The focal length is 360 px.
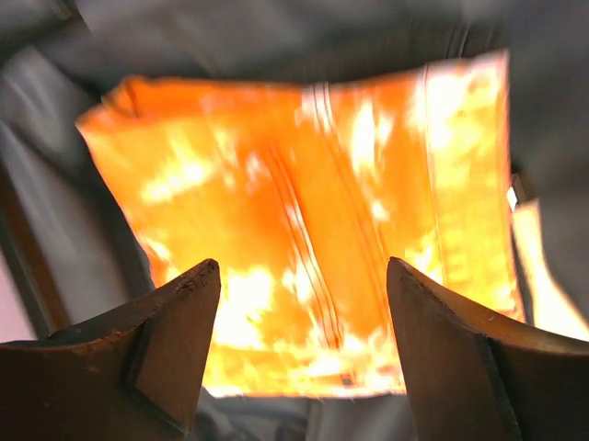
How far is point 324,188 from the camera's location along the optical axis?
23.0 cm

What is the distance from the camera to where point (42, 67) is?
25.2 cm

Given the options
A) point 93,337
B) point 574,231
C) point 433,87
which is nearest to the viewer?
point 93,337

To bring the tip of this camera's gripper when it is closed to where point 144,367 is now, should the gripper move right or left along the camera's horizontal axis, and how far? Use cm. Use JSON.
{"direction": "left", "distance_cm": 3.6}

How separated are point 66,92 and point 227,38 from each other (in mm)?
130

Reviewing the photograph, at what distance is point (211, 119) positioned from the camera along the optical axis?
0.785 feet

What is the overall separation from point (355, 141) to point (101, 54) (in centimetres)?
19.6

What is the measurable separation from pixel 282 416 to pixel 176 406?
0.30 m

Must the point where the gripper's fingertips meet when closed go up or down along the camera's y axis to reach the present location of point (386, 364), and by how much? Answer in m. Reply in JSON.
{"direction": "down", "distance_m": 0.081}

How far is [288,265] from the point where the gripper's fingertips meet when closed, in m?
0.11

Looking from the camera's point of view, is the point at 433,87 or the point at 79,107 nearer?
the point at 433,87

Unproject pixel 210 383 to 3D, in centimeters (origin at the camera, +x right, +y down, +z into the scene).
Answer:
(-7.7, 14.2, 31.1)

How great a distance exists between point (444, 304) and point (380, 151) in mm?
132

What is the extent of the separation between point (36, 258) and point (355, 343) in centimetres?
24.6

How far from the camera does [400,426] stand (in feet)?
0.99

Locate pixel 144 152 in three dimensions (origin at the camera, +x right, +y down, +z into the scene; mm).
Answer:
(-110, -49, 255)

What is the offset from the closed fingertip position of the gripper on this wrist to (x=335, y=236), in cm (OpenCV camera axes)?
(2.3, -0.9, 9.0)

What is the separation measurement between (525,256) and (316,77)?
7.42 inches

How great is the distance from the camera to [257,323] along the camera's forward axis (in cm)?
27.9

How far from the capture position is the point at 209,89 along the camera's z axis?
0.828 feet

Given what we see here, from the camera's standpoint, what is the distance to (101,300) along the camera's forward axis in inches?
11.53

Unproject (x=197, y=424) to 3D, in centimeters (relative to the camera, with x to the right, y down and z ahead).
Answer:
(-10.9, 21.9, 38.2)

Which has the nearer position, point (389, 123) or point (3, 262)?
point (389, 123)

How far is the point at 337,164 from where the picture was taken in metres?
0.22

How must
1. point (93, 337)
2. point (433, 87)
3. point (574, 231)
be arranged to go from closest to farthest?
point (93, 337) → point (433, 87) → point (574, 231)

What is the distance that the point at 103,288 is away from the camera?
0.29m

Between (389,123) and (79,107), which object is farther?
(79,107)
